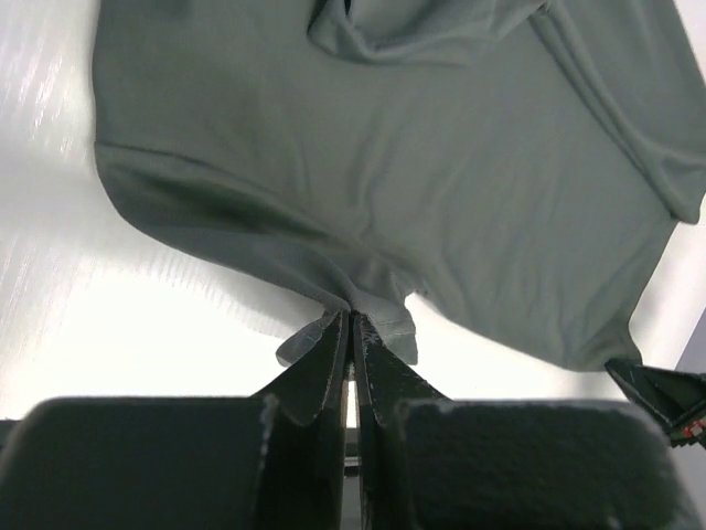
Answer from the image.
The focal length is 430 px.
more distant: pixel column 640, row 257 or pixel column 415, row 34: pixel column 640, row 257
more distant: pixel column 139, row 207 or pixel column 673, row 75: pixel column 673, row 75
more distant: pixel column 665, row 252 or pixel column 186, row 231: pixel column 665, row 252
pixel column 640, row 257 / pixel column 665, row 252 distance: 6.8 cm
distance from pixel column 139, row 207 to pixel column 535, row 277: 30.7 cm
camera depth of pixel column 535, row 277: 36.5 cm
